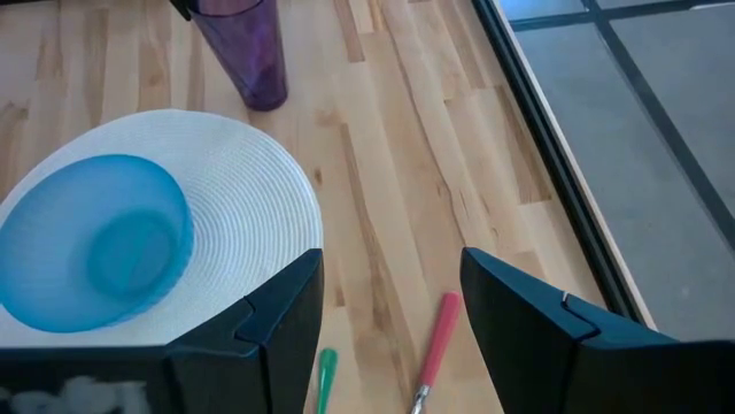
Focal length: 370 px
> What's the range from the camera to the pink handle at pixel <435, 357>? No need to be exact.
about 0.37 m
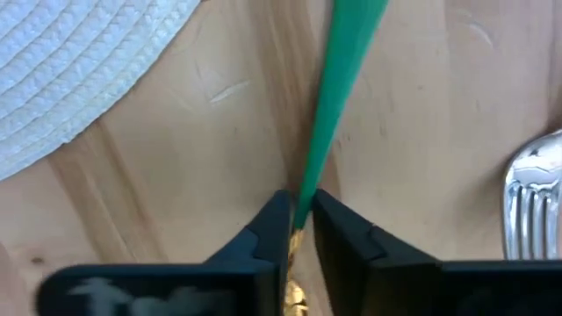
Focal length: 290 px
> What's the range from the camera to the silver fork at pixel <530, 202>? No need to be exact.
about 0.11 m
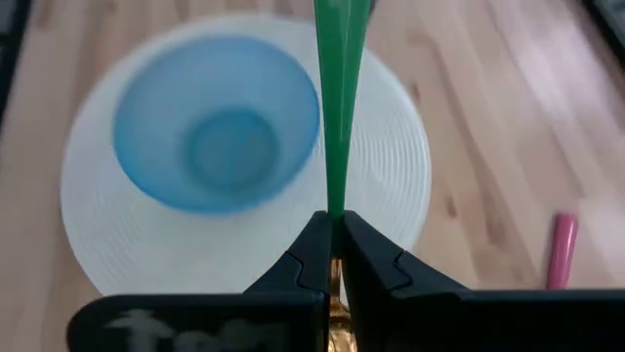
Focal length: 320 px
> What's the range from the camera to pixel <106, 226>? No need to be exact.
about 0.29 m
